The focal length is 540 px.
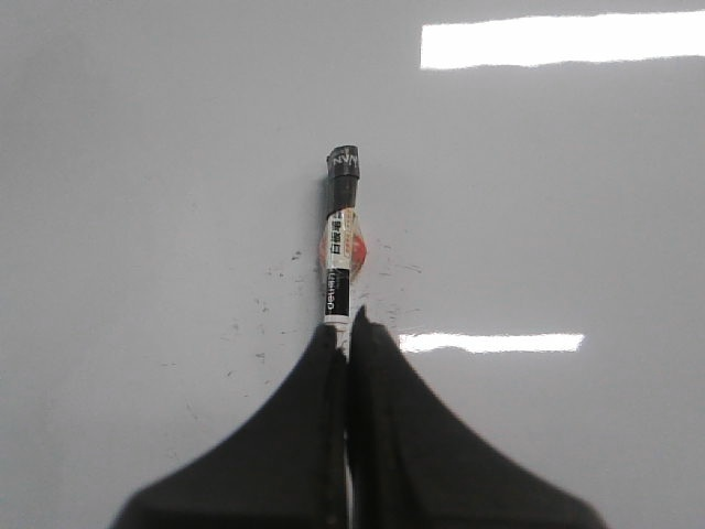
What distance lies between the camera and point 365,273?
1.095 feet

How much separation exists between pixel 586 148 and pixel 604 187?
28 mm

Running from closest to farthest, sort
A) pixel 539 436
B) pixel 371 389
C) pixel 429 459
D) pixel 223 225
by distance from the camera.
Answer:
1. pixel 429 459
2. pixel 371 389
3. pixel 539 436
4. pixel 223 225

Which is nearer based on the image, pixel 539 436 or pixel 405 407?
pixel 405 407

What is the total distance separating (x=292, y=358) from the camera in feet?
1.050

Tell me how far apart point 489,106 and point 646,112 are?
0.102 metres

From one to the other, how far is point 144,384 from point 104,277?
71mm

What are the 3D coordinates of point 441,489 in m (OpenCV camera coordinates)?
(0.010, 0.028, 0.061)

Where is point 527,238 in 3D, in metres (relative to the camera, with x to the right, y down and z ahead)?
(0.109, -0.001, 0.339)

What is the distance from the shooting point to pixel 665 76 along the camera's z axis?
36.5 cm

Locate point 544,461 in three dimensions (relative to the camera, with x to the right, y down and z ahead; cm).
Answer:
(10.8, 12.5, 30.7)

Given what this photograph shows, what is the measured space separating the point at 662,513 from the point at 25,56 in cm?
48.9

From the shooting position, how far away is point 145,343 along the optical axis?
1.061ft

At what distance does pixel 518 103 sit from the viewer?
36.1 cm

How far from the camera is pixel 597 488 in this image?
0.997 ft

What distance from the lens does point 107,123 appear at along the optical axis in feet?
1.181

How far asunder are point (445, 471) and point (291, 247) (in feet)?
0.908

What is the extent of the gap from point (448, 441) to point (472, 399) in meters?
0.255

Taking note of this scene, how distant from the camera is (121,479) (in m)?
0.305

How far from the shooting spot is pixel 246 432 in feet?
0.249

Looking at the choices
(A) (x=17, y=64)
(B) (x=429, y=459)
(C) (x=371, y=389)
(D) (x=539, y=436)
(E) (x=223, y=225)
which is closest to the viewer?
(B) (x=429, y=459)

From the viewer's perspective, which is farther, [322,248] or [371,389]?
[322,248]

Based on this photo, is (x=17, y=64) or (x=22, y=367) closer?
(x=22, y=367)
